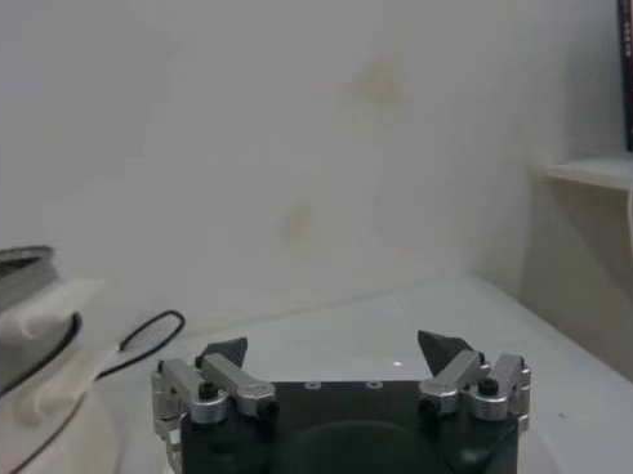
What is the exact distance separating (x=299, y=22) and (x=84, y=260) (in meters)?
0.45

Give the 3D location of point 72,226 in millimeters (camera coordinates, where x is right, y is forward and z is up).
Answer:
(-346, 602, 16)

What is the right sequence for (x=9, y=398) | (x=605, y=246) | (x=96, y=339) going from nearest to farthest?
(x=9, y=398), (x=96, y=339), (x=605, y=246)

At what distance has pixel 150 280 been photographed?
0.63 m

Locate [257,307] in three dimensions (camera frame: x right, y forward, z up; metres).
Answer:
(-0.093, 0.667, -0.110)

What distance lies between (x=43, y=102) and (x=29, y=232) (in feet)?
0.59

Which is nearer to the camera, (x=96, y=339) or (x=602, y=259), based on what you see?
(x=96, y=339)

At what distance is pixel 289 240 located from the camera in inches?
25.51

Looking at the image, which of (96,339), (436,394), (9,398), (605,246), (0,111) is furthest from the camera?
(605,246)

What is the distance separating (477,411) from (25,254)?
0.45 m

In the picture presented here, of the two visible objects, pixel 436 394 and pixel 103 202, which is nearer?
pixel 436 394

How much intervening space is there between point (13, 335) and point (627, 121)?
0.74 metres

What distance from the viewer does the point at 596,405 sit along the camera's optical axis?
1.243 ft

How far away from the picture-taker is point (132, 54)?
1.832ft

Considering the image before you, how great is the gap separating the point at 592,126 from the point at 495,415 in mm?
697

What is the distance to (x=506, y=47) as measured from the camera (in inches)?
24.64

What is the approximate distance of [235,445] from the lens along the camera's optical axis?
130 millimetres

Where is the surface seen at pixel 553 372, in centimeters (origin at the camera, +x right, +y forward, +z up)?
(24.1, 43.1, -13.8)

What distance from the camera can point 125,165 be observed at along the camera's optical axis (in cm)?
59.0

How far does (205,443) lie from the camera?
131 mm

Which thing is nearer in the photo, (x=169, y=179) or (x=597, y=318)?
(x=169, y=179)

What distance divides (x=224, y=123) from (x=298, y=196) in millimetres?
146

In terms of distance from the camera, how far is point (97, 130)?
0.57 m
